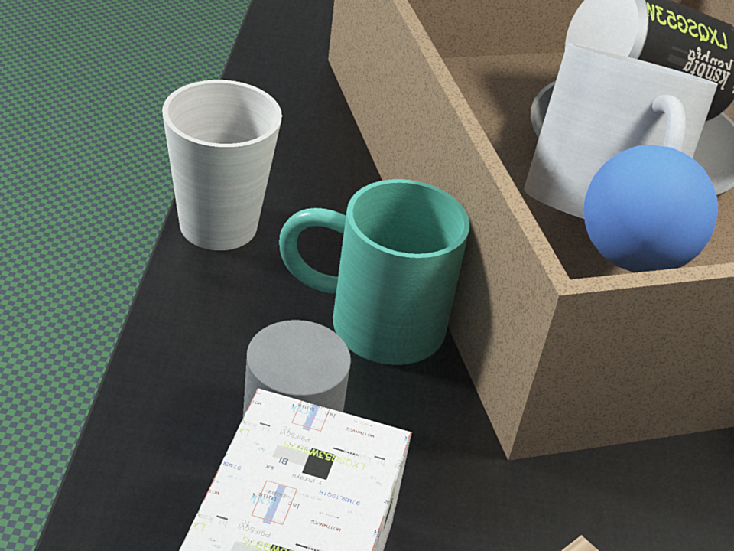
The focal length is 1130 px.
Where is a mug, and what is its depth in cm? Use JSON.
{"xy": [384, 282], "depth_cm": 60.2}
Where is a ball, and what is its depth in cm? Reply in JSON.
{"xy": [651, 209], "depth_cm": 54.9}
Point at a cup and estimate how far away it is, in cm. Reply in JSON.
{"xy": [220, 171], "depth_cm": 64.7}
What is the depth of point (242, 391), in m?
0.613
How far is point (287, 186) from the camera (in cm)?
75.3
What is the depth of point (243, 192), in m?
0.665
